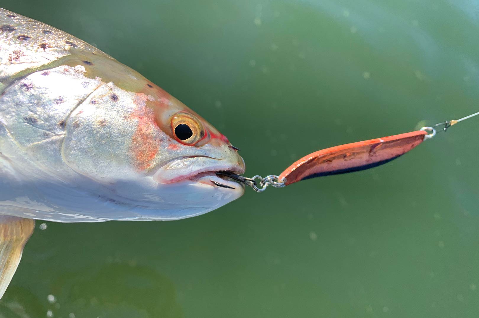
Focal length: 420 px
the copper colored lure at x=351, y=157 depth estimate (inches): 7.5
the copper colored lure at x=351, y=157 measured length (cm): 7.0
